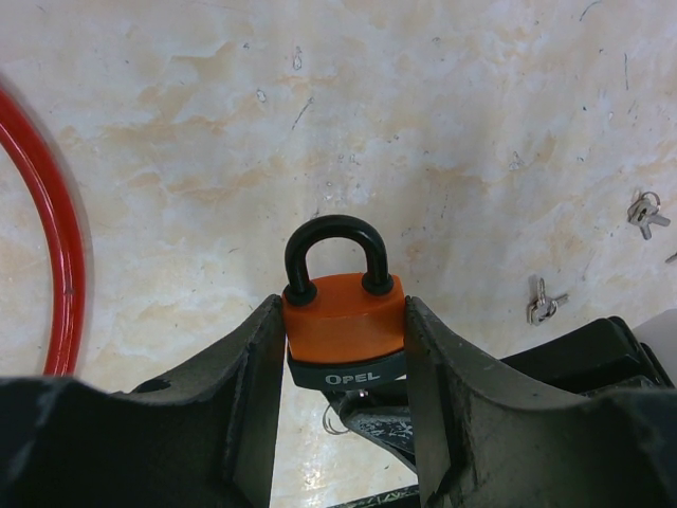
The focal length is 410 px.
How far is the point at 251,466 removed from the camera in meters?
0.090

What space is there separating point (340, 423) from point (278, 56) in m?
0.236

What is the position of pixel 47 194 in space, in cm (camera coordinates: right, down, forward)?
(-12.9, -2.6, 17.8)

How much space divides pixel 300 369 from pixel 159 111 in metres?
0.135

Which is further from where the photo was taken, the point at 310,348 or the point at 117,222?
the point at 117,222

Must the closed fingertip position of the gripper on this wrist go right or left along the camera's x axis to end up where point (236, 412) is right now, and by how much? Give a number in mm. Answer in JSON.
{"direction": "left", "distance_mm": 22}

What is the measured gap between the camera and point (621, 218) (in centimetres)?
32.2

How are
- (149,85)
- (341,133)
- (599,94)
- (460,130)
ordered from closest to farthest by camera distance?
(149,85)
(341,133)
(460,130)
(599,94)

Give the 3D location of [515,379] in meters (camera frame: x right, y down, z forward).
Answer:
(0.032, 0.023, 0.077)

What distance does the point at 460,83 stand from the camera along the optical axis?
23.7 cm

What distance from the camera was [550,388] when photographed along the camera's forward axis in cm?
7.0

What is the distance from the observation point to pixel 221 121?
20.0 cm

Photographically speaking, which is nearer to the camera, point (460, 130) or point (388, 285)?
point (388, 285)

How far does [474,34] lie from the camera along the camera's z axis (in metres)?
0.230

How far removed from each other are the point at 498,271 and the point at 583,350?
4.85 inches

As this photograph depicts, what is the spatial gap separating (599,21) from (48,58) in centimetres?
30.2

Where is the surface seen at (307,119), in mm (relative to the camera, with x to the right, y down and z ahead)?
(-19, -70, 214)

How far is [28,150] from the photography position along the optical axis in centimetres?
17.1

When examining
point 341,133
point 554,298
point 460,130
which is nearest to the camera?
point 341,133

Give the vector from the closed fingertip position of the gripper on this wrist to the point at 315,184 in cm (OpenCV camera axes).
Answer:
(-1.6, -5.7, 7.8)

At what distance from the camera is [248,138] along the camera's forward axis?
207 millimetres

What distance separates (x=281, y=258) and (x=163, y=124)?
9.1cm

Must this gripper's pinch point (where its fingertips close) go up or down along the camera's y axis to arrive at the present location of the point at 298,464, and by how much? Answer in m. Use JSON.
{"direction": "down", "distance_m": 0.129}

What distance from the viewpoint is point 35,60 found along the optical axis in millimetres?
168

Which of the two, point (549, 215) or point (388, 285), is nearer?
point (388, 285)

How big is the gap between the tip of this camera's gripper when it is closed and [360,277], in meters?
0.014

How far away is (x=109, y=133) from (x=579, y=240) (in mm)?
316
